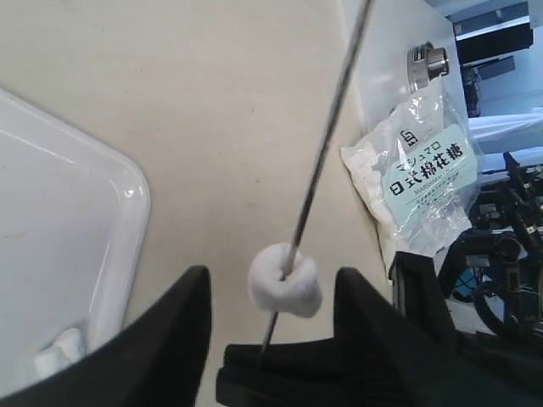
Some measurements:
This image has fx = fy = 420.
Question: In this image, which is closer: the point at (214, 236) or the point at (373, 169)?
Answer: The point at (214, 236) is nearer.

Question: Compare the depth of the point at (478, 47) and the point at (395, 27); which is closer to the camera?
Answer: It looks like the point at (395, 27) is nearer.

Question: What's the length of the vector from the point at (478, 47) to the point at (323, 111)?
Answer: My estimate is 5.535 meters.

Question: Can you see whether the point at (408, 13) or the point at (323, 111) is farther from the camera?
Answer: The point at (408, 13) is deeper.

